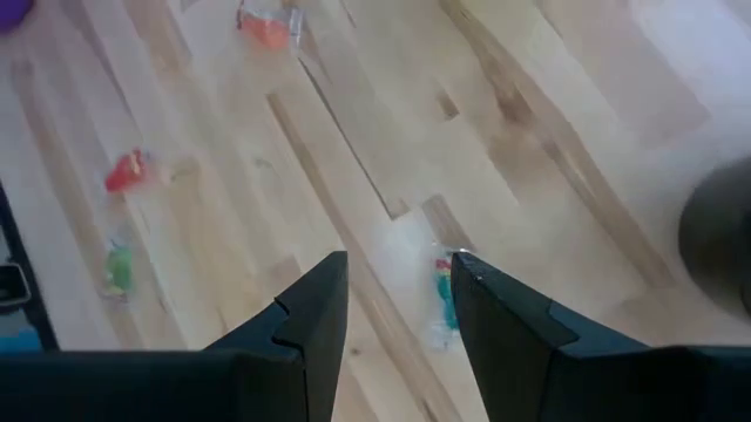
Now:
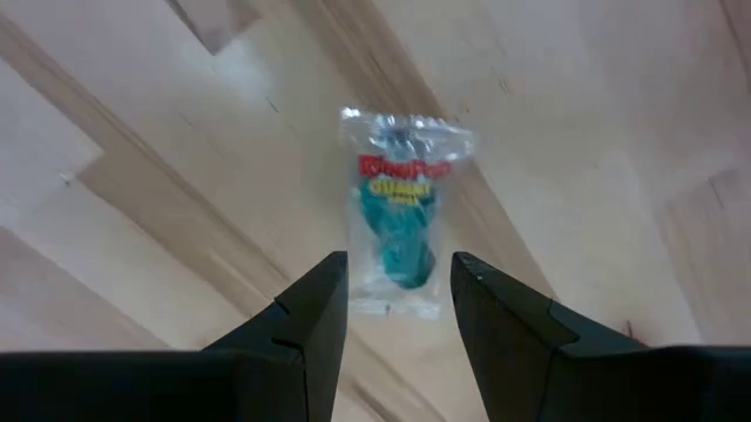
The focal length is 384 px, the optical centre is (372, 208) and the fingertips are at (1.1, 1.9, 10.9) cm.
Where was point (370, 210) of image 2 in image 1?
[440, 283]
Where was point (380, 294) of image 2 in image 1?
[442, 334]
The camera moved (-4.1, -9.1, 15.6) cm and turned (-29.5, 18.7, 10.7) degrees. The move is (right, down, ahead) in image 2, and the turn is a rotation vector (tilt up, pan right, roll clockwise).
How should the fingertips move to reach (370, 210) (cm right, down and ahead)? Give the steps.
Match in image 1: (440, 283)
Lens distortion: small
Corrected for the turn = (440, 283) rotated by (29.5, -18.7, -10.7) degrees = (305, 77)
Parallax in y = 77 - 210 = -133 px
Pixels from centre = 77 - 208 = -131 px
Depth = (focal length * move down - pixels from centre * move ahead) / parallax = (384 * (-9.1) - (-131) * 15.6) / (-133) = (-3494.4 - (-2043.6)) / (-133) = -1450.8 / (-133) = 10.9 cm
Right of the camera = (x - centre x) * depth / focal length = (370 - 372) * 10.9 / 384 = -0.1 cm
Down from the camera = (y - centre y) * depth / focal length = (210 - 208) * 10.9 / 384 = 0.1 cm
Offset = (right, down, depth) - fingertips = (-0.1, 0.1, 10.9) - (1.1, 1.9, 10.9) = (-1.2, -1.8, 0.0) cm
Is that point where the fingertips would close? maybe
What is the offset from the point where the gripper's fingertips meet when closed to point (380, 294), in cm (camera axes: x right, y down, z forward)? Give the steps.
Match in image 1: (442, 334)
Lens distortion: small
Corrected for the turn = (442, 334) rotated by (29.5, -18.7, -10.7) degrees = (316, 127)
Parallax in y = 127 - 294 = -167 px
Pixels from centre = 127 - 208 = -81 px
Depth = (focal length * move down - pixels from centre * move ahead) / parallax = (384 * (-9.1) - (-81) * 15.6) / (-167) = (-3494.4 - (-1263.6)) / (-167) = -2230.8 / (-167) = 13.4 cm
Right of the camera = (x - centre x) * depth / focal length = (380 - 372) * 13.4 / 384 = 0.3 cm
Down from the camera = (y - centre y) * depth / focal length = (294 - 208) * 13.4 / 384 = 3.0 cm
Offset = (right, down, depth) - fingertips = (0.3, 3.0, 13.4) - (1.1, 1.9, 10.9) = (-0.8, 1.1, 2.5) cm
Is that point where the fingertips would close? no
